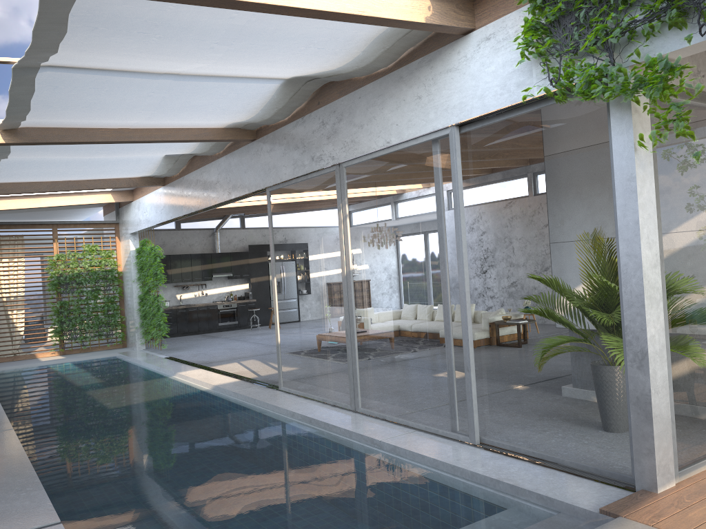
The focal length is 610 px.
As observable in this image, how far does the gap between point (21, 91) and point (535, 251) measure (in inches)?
187

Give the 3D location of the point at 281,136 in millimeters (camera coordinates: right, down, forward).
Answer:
(-910, -1631, 7795)

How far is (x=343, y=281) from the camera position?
677 cm

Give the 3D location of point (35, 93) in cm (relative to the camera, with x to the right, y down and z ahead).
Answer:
(-296, -159, 569)

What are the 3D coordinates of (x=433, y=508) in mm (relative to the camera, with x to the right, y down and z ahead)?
(534, 1626, 4068)

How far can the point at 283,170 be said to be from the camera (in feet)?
25.6

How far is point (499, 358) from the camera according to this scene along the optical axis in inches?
198

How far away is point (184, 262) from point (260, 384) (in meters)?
9.44

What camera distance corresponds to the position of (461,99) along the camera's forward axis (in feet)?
16.7

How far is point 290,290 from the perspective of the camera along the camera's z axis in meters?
7.83

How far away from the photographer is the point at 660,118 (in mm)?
3656

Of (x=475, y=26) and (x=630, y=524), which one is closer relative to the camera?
(x=630, y=524)

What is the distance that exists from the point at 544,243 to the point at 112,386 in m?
7.68

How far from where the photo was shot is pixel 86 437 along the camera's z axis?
6611 millimetres

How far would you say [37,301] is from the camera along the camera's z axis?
19.3m

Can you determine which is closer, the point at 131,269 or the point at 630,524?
the point at 630,524

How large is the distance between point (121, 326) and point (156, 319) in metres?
2.21

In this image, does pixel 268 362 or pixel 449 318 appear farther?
pixel 268 362

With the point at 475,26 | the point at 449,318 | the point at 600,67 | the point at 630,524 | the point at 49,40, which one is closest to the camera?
the point at 630,524

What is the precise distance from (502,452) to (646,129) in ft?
8.77

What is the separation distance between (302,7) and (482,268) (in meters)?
2.50

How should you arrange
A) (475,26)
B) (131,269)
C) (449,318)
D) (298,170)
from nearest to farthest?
(475,26) < (449,318) < (298,170) < (131,269)

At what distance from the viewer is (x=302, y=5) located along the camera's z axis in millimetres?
4062
